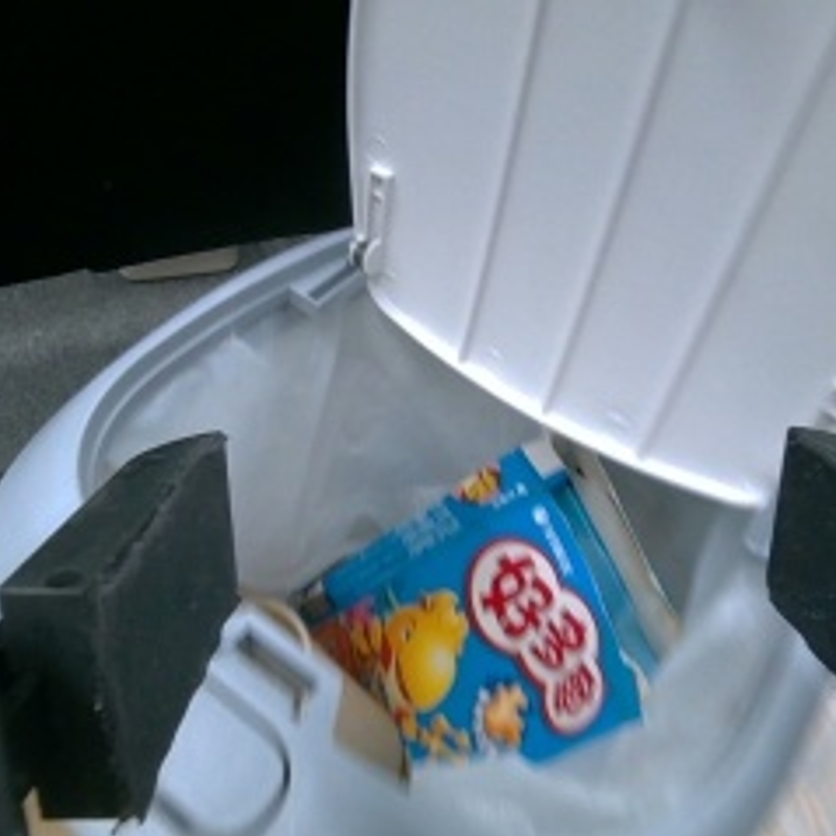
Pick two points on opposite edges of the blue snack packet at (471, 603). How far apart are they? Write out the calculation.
Actual span ≈ 10.5 cm
Endpoints: (417, 519), (568, 751)
Span in pixels = sqrt((568 - 417)^2 + (751 - 519)^2) = 277 px
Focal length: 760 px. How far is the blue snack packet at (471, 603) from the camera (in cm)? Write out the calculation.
Depth = focal length * actual span / span in pixels = 760 * 10.5 / 277 = 28.8 cm
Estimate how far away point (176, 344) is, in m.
0.219
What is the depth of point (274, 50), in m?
1.456
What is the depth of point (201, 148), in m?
1.552
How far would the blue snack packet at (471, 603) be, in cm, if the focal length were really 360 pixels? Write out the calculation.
Depth = focal length * actual span / span in pixels = 360 * 10.5 / 277 = 13.6 cm
